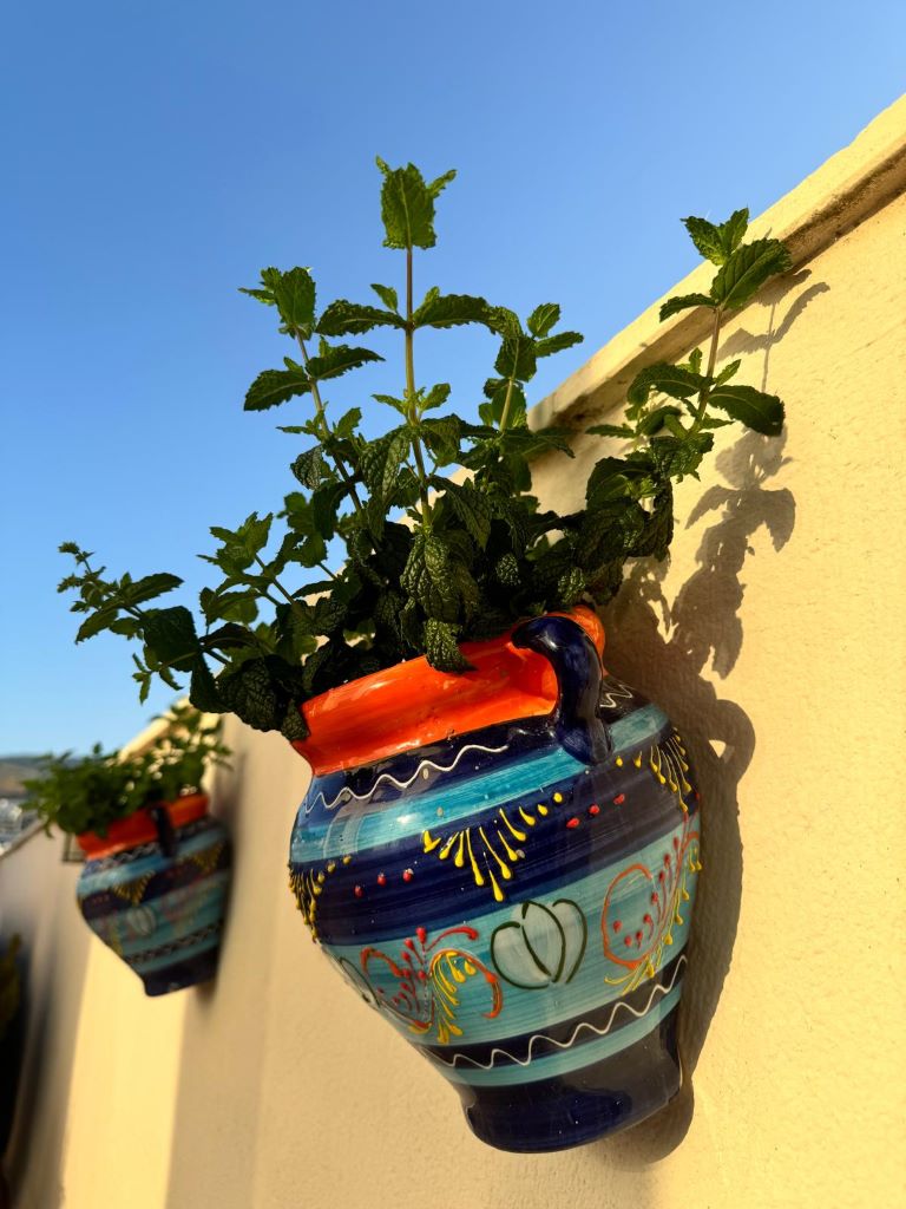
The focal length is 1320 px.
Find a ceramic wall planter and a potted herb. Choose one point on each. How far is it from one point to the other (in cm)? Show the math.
Ceramic wall planter: at (507, 877), depth: about 47.2 cm
Potted herb: at (466, 691), depth: about 51.0 cm
Offset in the image plane: about 6.6 cm
Depth offset = 51.0 - 47.2 = 3.8 cm
Distance = sqrt(offset in the image plane^2 + depth offset^2) = sqrt(6.6^2 + 3.8^2) = 7.6 cm
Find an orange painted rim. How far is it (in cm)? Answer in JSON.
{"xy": [431, 701], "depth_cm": 51.1}
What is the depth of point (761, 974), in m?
0.505
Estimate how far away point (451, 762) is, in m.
0.495
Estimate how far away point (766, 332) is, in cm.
55.9
